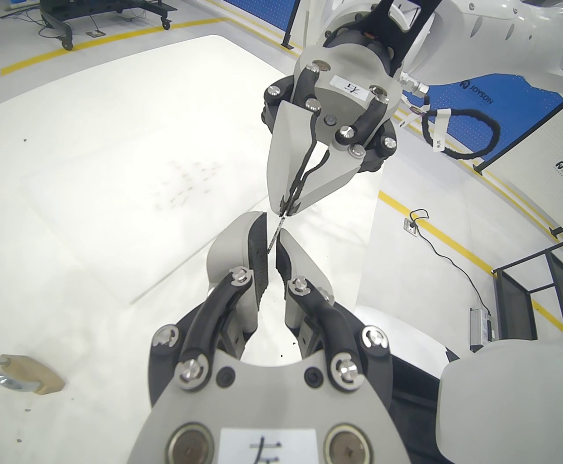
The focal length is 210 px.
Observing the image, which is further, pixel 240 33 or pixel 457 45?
pixel 240 33

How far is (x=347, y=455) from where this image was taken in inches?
1.88

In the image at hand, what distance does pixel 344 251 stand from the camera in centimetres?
34.9

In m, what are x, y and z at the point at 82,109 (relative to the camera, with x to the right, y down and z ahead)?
(-0.291, -0.188, 0.298)

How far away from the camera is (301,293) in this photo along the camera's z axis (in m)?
0.087

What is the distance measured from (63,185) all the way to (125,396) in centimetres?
24.3

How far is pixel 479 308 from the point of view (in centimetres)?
138.9

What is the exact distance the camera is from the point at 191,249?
0.842ft

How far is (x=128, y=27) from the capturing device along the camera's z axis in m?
1.770

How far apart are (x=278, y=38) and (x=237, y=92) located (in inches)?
126.24

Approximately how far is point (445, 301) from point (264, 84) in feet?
5.432

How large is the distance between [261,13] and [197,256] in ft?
11.737

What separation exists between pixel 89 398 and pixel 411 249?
1.735 metres

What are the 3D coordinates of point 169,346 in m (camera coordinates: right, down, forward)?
(-0.036, 0.039, 0.071)

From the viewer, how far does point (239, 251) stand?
104 millimetres

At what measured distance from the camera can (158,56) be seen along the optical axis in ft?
1.390

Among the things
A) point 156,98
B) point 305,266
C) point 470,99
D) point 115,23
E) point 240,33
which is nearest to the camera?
point 305,266

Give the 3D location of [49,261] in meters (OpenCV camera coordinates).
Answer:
(-0.228, 0.029, 0.199)

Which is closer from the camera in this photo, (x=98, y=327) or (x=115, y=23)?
(x=98, y=327)

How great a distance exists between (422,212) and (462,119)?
4.961ft

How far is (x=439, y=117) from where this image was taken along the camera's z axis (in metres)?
0.168

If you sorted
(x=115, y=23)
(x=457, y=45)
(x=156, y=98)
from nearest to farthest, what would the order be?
(x=457, y=45), (x=156, y=98), (x=115, y=23)
